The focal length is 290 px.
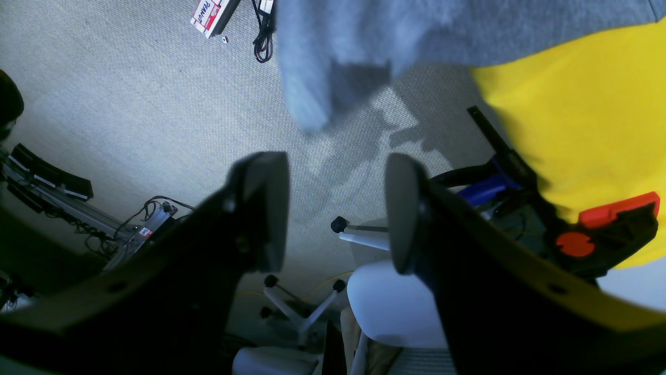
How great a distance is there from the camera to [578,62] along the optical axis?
0.17 meters

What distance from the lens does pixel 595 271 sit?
0.22 m

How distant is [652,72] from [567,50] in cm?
5.2

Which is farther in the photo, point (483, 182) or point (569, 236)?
point (483, 182)

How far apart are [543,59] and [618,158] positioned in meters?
0.10

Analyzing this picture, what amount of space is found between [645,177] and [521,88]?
0.398 feet

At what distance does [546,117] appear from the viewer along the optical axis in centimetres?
18.6

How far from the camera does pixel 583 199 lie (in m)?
0.22

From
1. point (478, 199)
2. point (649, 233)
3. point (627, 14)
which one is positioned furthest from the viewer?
point (478, 199)

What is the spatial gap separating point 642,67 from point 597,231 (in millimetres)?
125

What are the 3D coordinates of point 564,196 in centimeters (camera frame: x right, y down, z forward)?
(18.1, 0.7, 22.3)

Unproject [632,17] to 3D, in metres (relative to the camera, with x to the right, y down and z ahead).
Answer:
(0.153, -0.087, 0.142)

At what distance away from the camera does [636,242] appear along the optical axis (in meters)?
0.21

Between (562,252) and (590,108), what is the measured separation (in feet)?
0.37

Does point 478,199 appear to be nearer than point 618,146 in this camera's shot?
No

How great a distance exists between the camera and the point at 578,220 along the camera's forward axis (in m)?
0.23

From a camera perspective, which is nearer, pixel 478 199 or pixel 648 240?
pixel 648 240

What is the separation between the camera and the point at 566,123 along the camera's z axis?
0.19 meters

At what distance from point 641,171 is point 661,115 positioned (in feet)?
0.14

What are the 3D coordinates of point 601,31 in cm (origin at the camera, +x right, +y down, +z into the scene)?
(14.4, -8.4, 15.1)

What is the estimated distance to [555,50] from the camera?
0.534ft

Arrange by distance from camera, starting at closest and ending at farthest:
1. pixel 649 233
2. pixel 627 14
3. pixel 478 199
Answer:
1. pixel 627 14
2. pixel 649 233
3. pixel 478 199

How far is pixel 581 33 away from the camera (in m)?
0.15
